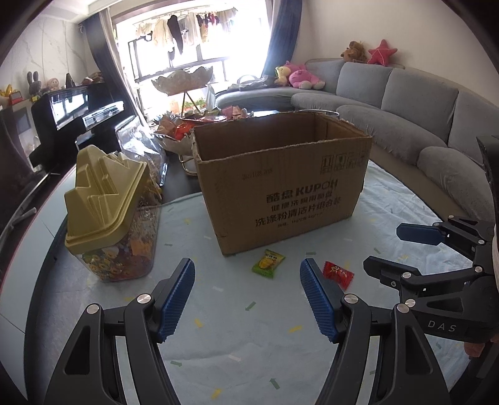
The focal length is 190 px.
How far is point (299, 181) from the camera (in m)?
0.218
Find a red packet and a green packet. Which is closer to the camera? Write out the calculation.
Red packet: at (337, 274), depth ≈ 21.7 cm
Green packet: at (268, 263), depth ≈ 24.4 cm
Depths: 21.7 < 24.4
Closer to the camera: red packet
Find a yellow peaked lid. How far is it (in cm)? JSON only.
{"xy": [109, 215], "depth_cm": 20.0}
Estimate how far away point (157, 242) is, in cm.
30.9
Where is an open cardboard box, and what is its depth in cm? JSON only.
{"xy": [281, 184], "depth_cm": 21.4}
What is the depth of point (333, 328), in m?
0.061
